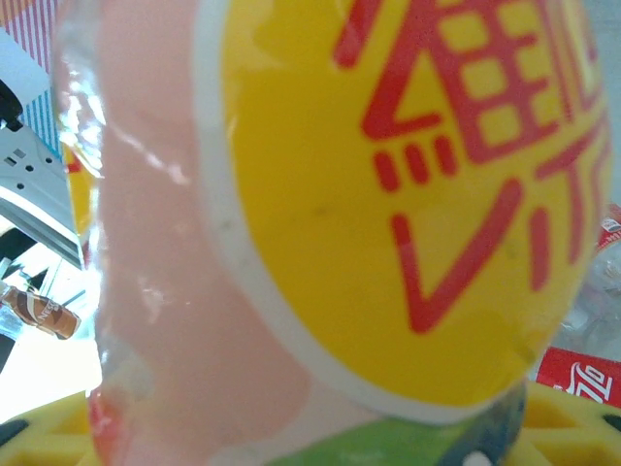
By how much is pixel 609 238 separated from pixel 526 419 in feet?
0.965

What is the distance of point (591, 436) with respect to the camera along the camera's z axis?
57mm

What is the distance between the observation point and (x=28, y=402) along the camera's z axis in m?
0.660

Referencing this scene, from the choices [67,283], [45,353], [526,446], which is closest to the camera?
[526,446]

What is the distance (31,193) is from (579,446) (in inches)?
16.48

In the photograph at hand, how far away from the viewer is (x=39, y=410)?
6.7 cm

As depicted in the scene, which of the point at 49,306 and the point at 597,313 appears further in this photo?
the point at 49,306

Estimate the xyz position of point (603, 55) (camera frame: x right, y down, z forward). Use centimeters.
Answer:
(40.4, -24.3, 51.5)

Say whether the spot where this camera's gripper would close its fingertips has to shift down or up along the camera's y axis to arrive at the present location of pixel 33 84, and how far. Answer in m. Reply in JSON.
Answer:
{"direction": "up", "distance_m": 0.265}

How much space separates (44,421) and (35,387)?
80.1 cm

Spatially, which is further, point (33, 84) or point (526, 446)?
point (33, 84)

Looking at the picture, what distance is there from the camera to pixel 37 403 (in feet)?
2.118

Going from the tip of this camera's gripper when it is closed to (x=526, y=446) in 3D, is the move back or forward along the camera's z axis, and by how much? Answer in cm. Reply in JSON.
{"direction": "back", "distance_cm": 3.8}

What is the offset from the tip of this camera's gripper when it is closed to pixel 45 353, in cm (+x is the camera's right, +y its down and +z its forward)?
(-51.7, 20.1, 65.3)

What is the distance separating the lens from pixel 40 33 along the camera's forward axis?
1.799ft

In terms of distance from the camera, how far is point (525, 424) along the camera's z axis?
0.068m

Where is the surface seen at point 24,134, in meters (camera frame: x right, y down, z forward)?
(-0.256, -0.091, 0.343)

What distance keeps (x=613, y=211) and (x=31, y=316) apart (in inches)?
33.46

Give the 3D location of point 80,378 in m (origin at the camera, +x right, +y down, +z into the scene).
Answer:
(-0.379, 0.241, 0.634)

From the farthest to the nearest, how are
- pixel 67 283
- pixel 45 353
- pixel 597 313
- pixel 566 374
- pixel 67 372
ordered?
pixel 67 283 → pixel 45 353 → pixel 67 372 → pixel 597 313 → pixel 566 374

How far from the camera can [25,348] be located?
31.53 inches

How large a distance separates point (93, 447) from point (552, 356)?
29.4cm

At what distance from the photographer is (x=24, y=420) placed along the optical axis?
6.3 cm

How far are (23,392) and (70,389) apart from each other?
0.149 meters

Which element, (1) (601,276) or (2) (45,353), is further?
(2) (45,353)

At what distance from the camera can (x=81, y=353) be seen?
0.680 metres

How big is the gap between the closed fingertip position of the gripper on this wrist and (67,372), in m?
0.740
